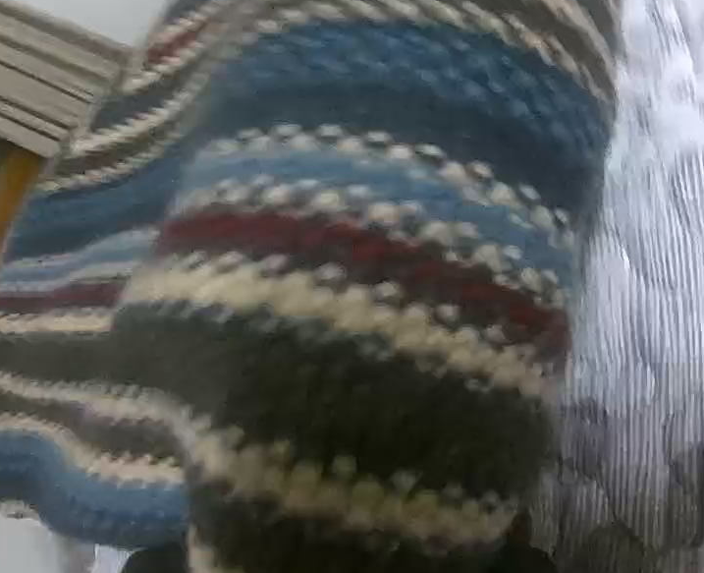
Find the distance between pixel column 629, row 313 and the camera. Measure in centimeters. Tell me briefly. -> I'd say 15.9 cm.
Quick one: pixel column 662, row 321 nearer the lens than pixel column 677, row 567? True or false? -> False
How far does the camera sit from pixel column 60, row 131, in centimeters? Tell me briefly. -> It's roughly 139.8 cm from the lens.
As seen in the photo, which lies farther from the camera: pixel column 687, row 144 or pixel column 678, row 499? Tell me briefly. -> The more distant is pixel column 687, row 144.
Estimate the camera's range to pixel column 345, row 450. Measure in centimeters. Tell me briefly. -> About 7.6 cm from the camera.
